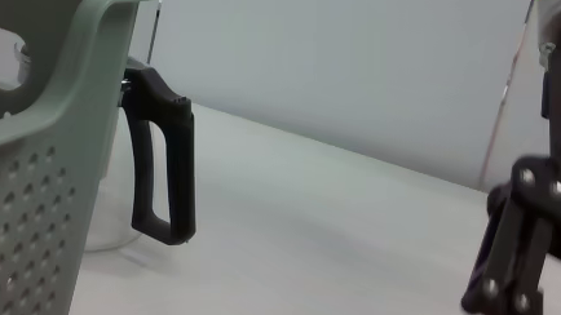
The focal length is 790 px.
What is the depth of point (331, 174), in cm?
73.6
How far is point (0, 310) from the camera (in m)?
0.249
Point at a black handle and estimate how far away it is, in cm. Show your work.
Position in the image: (150, 101)
Endpoints: (154, 70), (169, 244)
Span in pixels = √((169 - 154)² + (244 - 70)²) = 175 px
Real span ≈ 10.6 cm
Depth = focal length · real span / span in pixels = 790 · 10.6 / 175 = 47.9 cm
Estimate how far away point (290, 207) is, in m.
0.634
